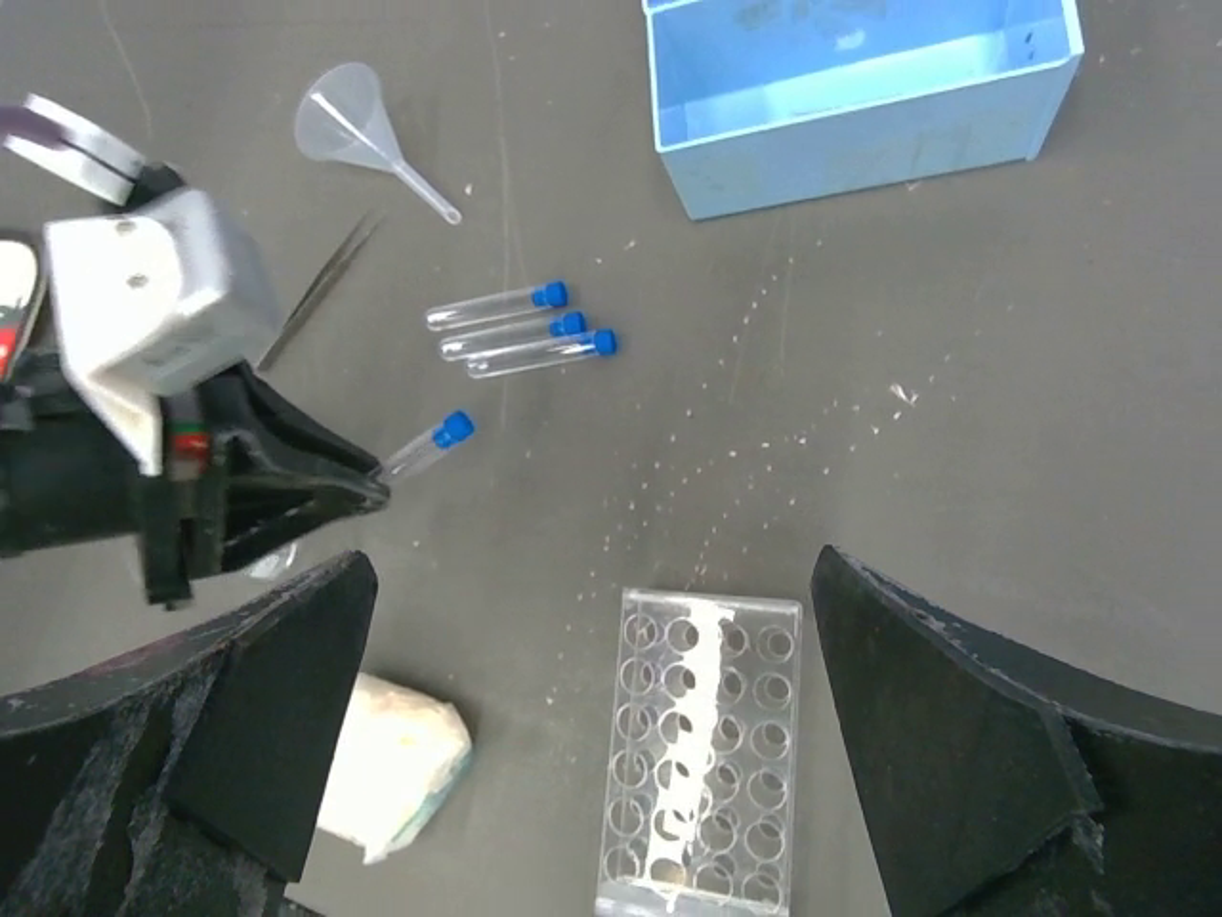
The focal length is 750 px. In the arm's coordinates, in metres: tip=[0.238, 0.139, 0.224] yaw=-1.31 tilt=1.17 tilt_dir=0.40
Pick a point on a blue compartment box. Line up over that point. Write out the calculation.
Blue compartment box: pixel (787, 100)
Where the gripper would land: (740, 630)
Gap right in the picture ≈ 0.039 m
Gap up in the picture ≈ 0.268 m
Picture right, in the arm's axes = (cos(yaw), sin(yaw)) = (cos(-1.31), sin(-1.31)) = (0.258, -0.966)
Picture up, in the arm's axes = (-sin(yaw), cos(yaw)) = (0.966, 0.258)
Move = gap right · picture right + gap up · picture up = 0.039 · (0.258, -0.966) + 0.268 · (0.966, 0.258) = (0.269, 0.031) m
Target = tip + move = (0.238, 0.139) + (0.269, 0.031) = (0.507, 0.170) m
Distance to move = √(0.269² + 0.031²) = 0.271 m
Already lined up (within 0.02 m)? 0.271 ≥ 0.02, so no
